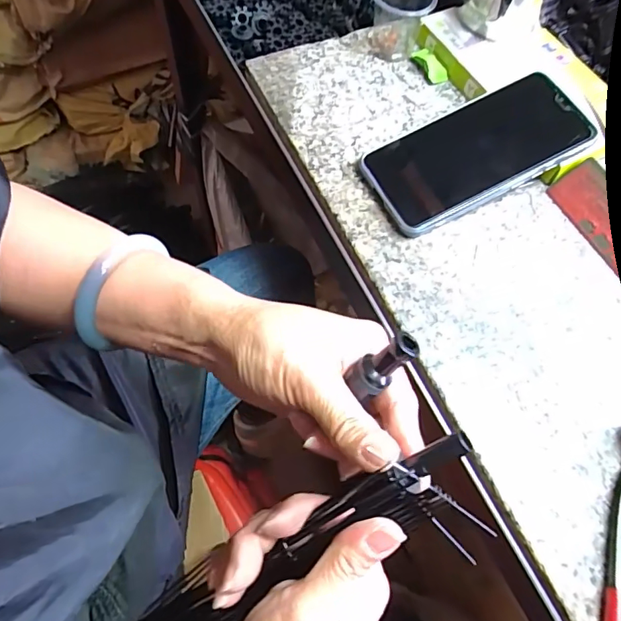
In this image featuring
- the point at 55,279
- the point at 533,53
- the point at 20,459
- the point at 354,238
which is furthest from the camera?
the point at 533,53

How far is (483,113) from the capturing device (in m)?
0.36

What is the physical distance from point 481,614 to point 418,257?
0.78 metres

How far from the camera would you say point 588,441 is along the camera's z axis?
28.8cm

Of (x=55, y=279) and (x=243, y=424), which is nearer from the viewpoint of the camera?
(x=55, y=279)

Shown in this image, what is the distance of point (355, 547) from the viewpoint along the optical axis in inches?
8.17

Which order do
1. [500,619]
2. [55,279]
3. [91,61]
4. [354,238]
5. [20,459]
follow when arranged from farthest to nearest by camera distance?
[91,61] → [500,619] → [354,238] → [55,279] → [20,459]

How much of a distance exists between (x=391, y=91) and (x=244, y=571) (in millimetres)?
359

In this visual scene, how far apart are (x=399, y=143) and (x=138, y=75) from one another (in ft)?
3.32

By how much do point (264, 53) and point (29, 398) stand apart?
326mm

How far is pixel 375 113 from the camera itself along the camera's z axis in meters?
0.39

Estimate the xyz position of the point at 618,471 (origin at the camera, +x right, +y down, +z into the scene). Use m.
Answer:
(0.177, 0.093, 0.282)

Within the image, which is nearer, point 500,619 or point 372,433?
point 372,433

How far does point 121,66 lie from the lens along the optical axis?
42.24 inches

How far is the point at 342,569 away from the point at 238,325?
0.12m

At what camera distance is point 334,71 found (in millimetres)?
403

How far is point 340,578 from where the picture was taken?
0.21 m

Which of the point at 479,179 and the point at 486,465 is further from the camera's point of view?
the point at 479,179

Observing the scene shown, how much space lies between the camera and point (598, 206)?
1.129 ft

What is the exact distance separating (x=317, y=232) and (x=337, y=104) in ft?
1.76

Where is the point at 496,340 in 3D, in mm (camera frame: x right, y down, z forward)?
(119, 19, 311)

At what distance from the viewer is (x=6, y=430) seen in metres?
0.22

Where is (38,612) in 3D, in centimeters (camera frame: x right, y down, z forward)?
(-9.9, 11.0, 17.9)
